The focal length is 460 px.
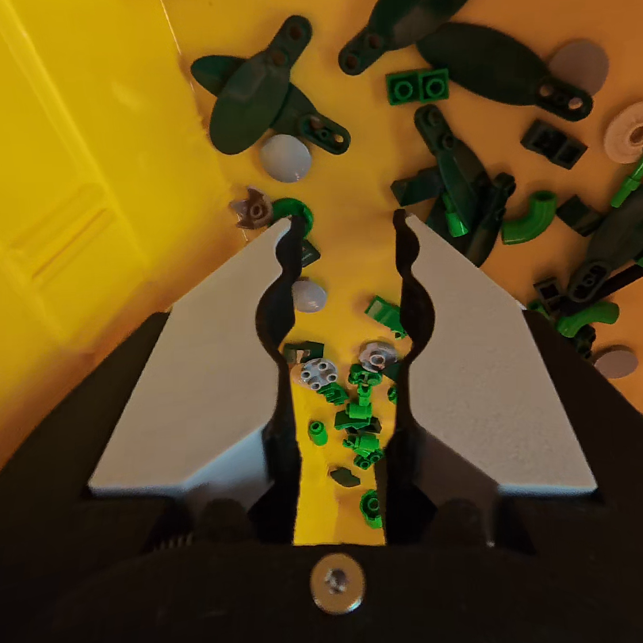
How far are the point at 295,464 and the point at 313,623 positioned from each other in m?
0.166

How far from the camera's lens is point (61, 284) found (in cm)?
9.4

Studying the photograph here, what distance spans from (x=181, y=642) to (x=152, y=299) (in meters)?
0.082

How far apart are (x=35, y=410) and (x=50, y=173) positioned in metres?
0.044

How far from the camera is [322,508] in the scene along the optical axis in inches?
9.95

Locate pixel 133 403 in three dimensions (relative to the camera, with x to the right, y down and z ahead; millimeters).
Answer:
(-30, 13, 80)

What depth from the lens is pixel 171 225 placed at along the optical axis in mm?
125

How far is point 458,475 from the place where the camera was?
0.227 feet

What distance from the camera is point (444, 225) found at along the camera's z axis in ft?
0.477

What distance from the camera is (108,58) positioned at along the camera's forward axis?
0.328ft

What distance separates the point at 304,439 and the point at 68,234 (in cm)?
15.7

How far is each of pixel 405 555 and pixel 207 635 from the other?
2.2 cm

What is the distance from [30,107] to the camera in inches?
3.33

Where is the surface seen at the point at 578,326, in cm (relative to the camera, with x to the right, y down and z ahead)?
(9.2, 0.1, 16.0)

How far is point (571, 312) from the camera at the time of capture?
15.8 centimetres

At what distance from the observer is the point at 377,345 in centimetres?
18.9

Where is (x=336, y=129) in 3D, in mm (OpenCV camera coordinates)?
(5, -56, 127)
